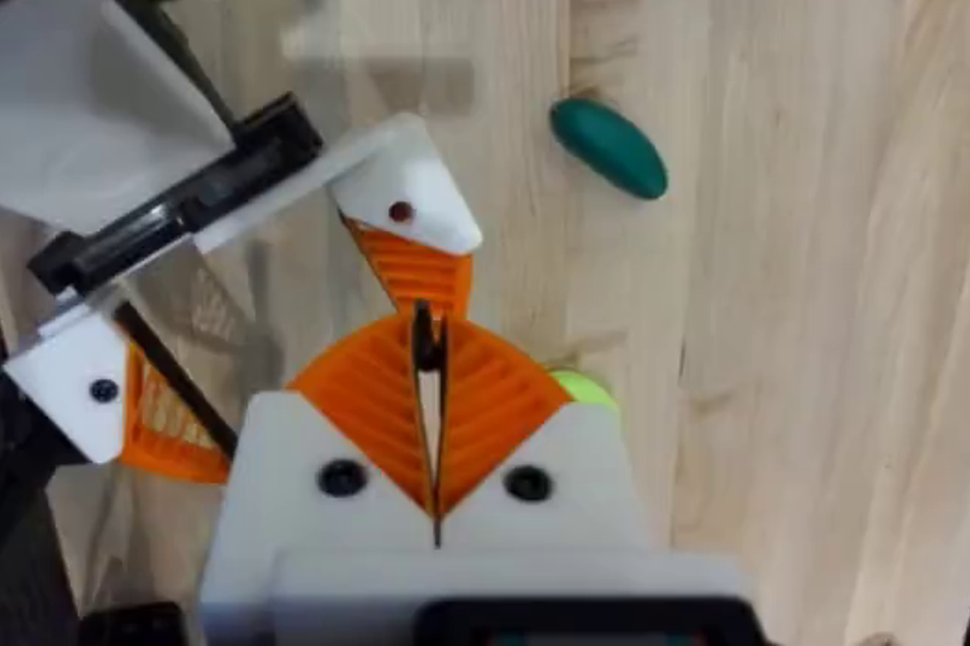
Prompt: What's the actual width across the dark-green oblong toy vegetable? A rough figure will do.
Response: Close to 0.04 m.

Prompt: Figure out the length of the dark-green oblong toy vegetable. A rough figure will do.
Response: 0.09 m or so.

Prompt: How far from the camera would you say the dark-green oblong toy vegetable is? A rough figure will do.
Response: Roughly 0.41 m from the viewpoint.

